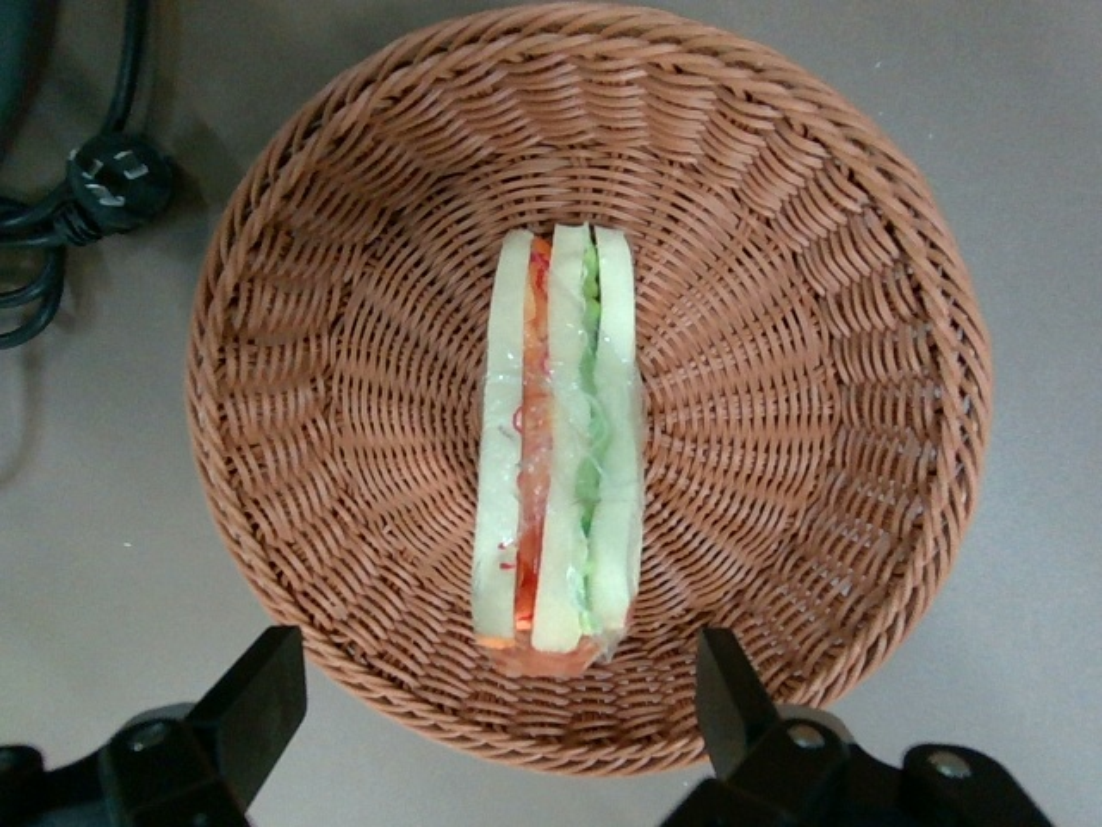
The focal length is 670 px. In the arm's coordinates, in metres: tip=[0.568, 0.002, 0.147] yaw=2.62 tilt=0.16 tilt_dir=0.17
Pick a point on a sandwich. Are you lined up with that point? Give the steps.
Sandwich: at (562, 452)
Going straight down, the gripper lands at: (519, 596)
Offset right in the picture ≈ 0.008 m
Offset up in the picture ≈ 0.031 m
Picture right, in the arm's axes = (cos(yaw), sin(yaw)) = (cos(2.62), sin(2.62)) = (-0.867, 0.498)
Picture up, in the arm's axes = (-sin(yaw), cos(yaw)) = (-0.498, -0.867)
Move = offset right × picture right + offset up × picture up = 0.008 × (-0.867, 0.498) + 0.031 × (-0.498, -0.867) = (-0.022, -0.023) m
New position = tip + move = (0.568, 0.002) + (-0.022, -0.023) = (0.546, -0.021) m
Distance to move = √((-0.022)² + (-0.023)²) = 0.032 m
Lined up (within 0.02 m)? 0.032 ≥ 0.02, so no
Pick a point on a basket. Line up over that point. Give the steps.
Basket: at (343, 347)
Going straight down, the gripper lands at: (519, 596)
Offset right in the picture ≈ -0.095 m
Offset up in the picture ≈ 0.049 m
Picture right, in the arm's axes = (cos(yaw), sin(yaw)) = (cos(2.62), sin(2.62)) = (-0.867, 0.498)
Picture up, in the arm's axes = (-sin(yaw), cos(yaw)) = (-0.498, -0.867)
Move = offset right × picture right + offset up × picture up = -0.095 × (-0.867, 0.498) + 0.049 × (-0.498, -0.867) = (0.058, -0.090) m
New position = tip + move = (0.568, 0.002) + (0.058, -0.090) = (0.626, -0.088) m
Distance to move = √(0.058² + (-0.090)²) = 0.107 m
Lined up before moving (within 0.02 m)? 0.107 ≥ 0.02, so no
